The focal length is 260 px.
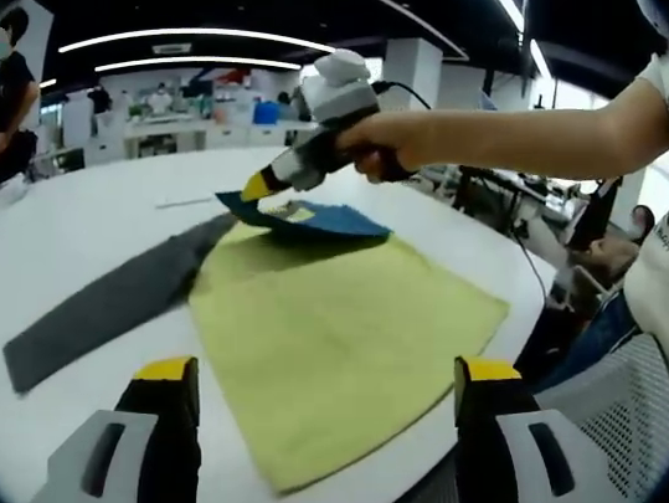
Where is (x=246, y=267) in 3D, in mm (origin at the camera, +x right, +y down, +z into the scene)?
(-114, 21, 328)

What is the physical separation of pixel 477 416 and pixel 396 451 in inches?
5.07

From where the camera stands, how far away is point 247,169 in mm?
749

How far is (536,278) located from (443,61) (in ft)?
16.670

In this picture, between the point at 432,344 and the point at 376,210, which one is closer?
the point at 432,344

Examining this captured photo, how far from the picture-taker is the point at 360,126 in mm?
231

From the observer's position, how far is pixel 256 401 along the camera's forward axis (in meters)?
0.176

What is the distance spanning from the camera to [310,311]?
28.0cm

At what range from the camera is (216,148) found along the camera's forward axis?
2.106 metres

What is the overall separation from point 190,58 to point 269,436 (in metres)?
6.385

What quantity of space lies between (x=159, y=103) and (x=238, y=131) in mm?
3675

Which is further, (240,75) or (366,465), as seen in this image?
(240,75)

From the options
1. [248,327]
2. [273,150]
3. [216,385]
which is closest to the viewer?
[216,385]

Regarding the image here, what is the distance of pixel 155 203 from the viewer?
0.467 meters

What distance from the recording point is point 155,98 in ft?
12.339

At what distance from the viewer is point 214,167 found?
74.2 centimetres

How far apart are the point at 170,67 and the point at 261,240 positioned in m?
6.179

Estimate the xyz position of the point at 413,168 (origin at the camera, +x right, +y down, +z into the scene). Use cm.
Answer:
(7.8, -8.1, 24.0)

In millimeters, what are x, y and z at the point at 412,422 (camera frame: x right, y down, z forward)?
(65, 140, 176)

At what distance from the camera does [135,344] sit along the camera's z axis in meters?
0.188

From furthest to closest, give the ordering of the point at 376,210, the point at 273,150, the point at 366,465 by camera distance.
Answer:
the point at 273,150 → the point at 376,210 → the point at 366,465

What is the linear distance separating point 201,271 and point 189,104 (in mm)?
5609

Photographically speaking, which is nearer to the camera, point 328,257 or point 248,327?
point 248,327
